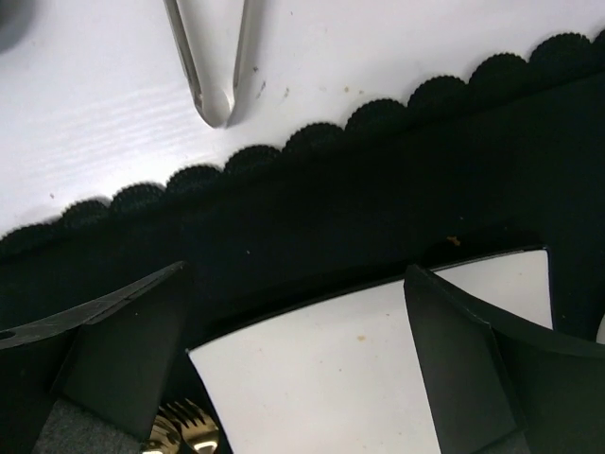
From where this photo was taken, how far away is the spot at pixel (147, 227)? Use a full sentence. The distance between the camera and the spot at pixel (147, 227) comes out to 21.7 centimeters.
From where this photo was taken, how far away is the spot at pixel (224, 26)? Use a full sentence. The distance between the camera and the spot at pixel (224, 26) comes out to 20.4 centimeters.
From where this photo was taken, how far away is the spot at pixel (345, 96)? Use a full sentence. The distance between the camera and the spot at pixel (345, 96) comes out to 21.3 centimeters.
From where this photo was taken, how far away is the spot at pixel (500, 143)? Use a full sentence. The distance between the camera and the spot at pixel (500, 143) comes out to 21.6 centimeters.
